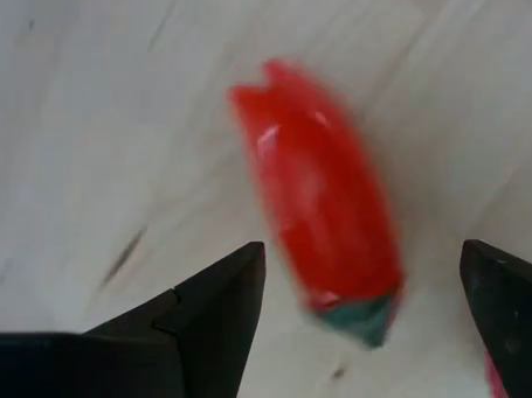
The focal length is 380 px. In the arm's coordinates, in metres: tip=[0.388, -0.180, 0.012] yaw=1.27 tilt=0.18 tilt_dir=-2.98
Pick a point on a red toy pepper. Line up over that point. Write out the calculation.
Red toy pepper: pixel (322, 210)
Spot straight below the gripper: (354, 258)
Error right in the picture ≈ -0.009 m
Error up in the picture ≈ 0.018 m
Picture right, in the arm's axes = (cos(yaw), sin(yaw)) = (cos(1.27), sin(1.27)) = (0.296, 0.955)
Picture up, in the arm's axes = (-sin(yaw), cos(yaw)) = (-0.955, 0.296)
Move = error right × picture right + error up × picture up = -0.009 × (0.296, 0.955) + 0.018 × (-0.955, 0.296) = (-0.020, -0.003) m
Goal = tip + move = (0.388, -0.180) + (-0.020, -0.003) = (0.368, -0.183) m
Length of the move = √((-0.020)² + (-0.003)²) = 0.02022 m
Lined up before moving (within 0.02 m)? 0.02022 ≥ 0.02, so no
